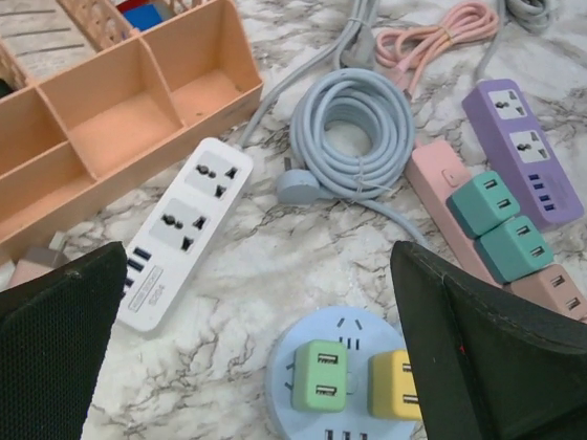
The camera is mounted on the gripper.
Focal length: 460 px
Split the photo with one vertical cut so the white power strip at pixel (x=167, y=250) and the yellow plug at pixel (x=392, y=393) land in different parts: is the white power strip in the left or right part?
left

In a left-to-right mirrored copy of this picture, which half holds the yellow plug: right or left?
left

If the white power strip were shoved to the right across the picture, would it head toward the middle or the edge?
the middle

